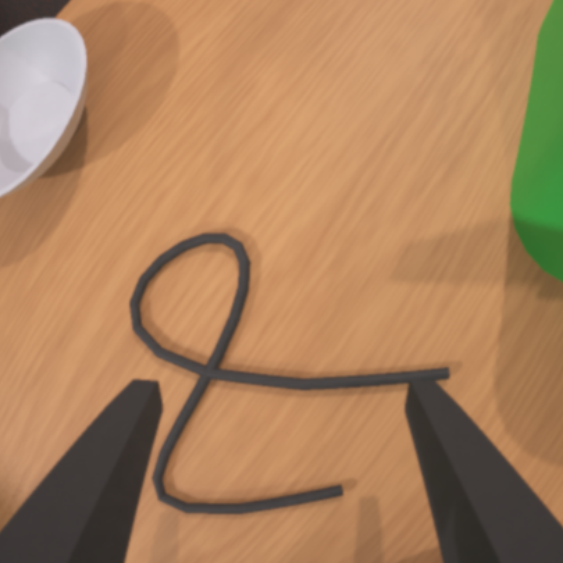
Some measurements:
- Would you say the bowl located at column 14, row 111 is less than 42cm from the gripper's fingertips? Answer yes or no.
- Yes
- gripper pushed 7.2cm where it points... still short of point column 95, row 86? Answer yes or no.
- Yes
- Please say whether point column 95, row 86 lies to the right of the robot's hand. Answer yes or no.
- No
